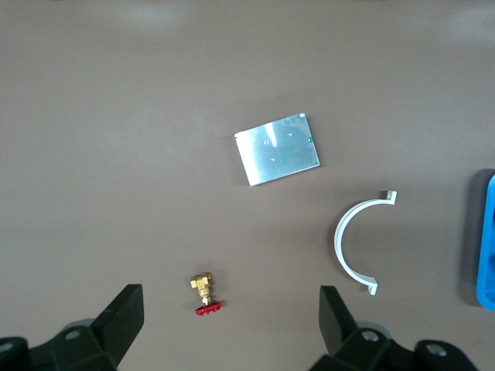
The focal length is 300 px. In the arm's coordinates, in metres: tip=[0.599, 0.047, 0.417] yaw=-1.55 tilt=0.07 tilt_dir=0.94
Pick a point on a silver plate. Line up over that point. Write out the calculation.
Silver plate: at (277, 148)
Where the gripper would land: (257, 210)
Gap right in the image ≈ 0.038 m
Gap up in the image ≈ 0.115 m
Image right, in the arm's axes = (cos(yaw), sin(yaw)) = (cos(-1.55), sin(-1.55)) = (0.021, -1.000)
Image up, in the arm's axes = (-sin(yaw), cos(yaw)) = (1.000, 0.021)
Move = gap right * image right + gap up * image up = 0.038 * (0.021, -1.000) + 0.115 * (1.000, 0.021) = (0.116, -0.036) m
Target = tip + move = (0.599, 0.047) + (0.116, -0.036) = (0.715, 0.011) m
Length of the move = sqrt(0.116^2 + (-0.036)^2) = 0.121 m
Already lined up (within 0.02 m)? 0.121 >= 0.02, so no
